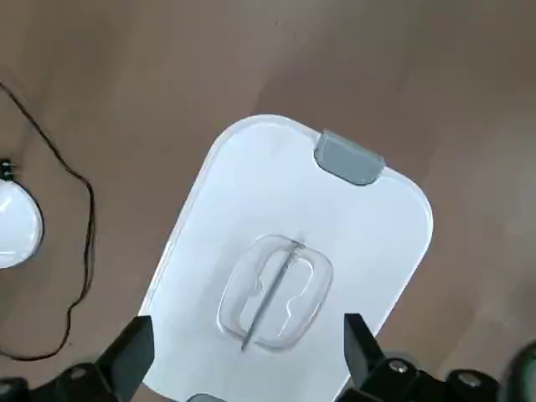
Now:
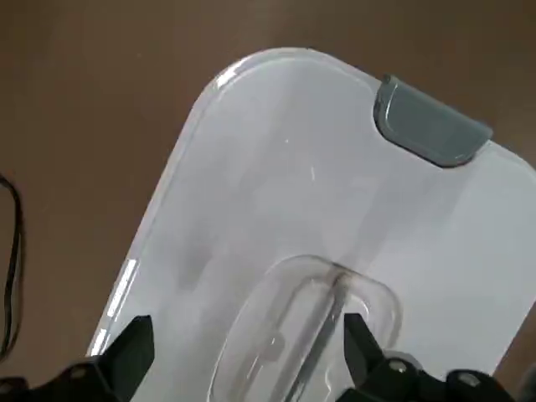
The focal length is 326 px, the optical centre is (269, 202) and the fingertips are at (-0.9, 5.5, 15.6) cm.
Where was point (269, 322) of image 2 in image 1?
[253, 273]
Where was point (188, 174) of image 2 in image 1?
[206, 192]
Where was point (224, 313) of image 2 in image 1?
[226, 270]
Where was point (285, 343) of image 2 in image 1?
[262, 286]
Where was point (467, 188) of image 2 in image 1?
[372, 197]
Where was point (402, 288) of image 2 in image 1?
[333, 256]
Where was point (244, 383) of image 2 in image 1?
[238, 308]
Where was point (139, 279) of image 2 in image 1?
[175, 255]
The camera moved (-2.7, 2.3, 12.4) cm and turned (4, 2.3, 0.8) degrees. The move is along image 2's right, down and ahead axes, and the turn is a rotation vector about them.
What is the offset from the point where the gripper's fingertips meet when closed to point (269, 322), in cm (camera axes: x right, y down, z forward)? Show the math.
Match in image 1: (253, 273)
Lens distortion: small
With the camera's turn undone = (253, 273) rotated by (-4, -2.3, -0.8) degrees = (241, 298)
Disparity in x = 241 - 269 = -28 px
Pixels from centre = 241 - 269 = -28 px
Depth = (focal length * move right - pixels from centre * move ahead) / disparity = (326 * (-2.7) - (-28) * 12.4) / (-28) = (-880.2 - (-347.2)) / (-28) = -533 / (-28) = 19.0 cm
Right of the camera = (x - centre x) * depth / focal length = (269 - 269) * 19.0 / 326 = 0.0 cm
Down from the camera = (y - centre y) * depth / focal length = (322 - 202) * 19.0 / 326 = 7.0 cm
Offset = (right, down, depth) - fingertips = (0.0, 7.0, 19.0) - (-0.9, 5.5, 15.6) = (0.9, 1.5, 3.4) cm
Between the fingers? no
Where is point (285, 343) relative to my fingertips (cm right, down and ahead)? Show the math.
Match in image 1: (262, 286)
Lens distortion: small
With the camera's turn undone = (262, 286) rotated by (-4, -2.3, -0.8) degrees = (250, 311)
Disparity in x = 250 - 285 = -35 px
Pixels from centre = 250 - 269 = -19 px
Depth = (focal length * move right - pixels from centre * move ahead) / disparity = (326 * (-2.7) - (-19) * 12.4) / (-35) = (-880.2 - (-235.6)) / (-35) = -644.6 / (-35) = 18.4 cm
Right of the camera = (x - centre x) * depth / focal length = (285 - 269) * 18.4 / 326 = 0.9 cm
Down from the camera = (y - centre y) * depth / focal length = (343 - 202) * 18.4 / 326 = 8.0 cm
Offset = (right, down, depth) - fingertips = (0.9, 8.0, 18.4) - (-0.9, 5.5, 15.6) = (1.8, 2.5, 2.8) cm
Between the fingers? no
